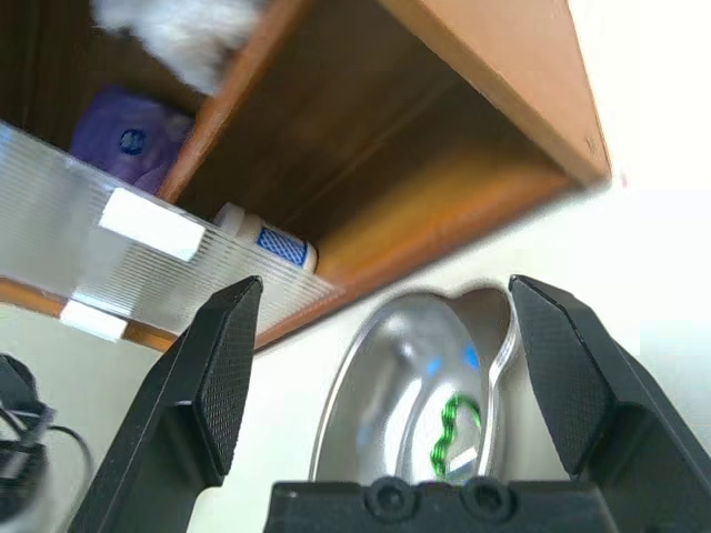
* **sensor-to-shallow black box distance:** not visible
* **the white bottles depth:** 445 mm
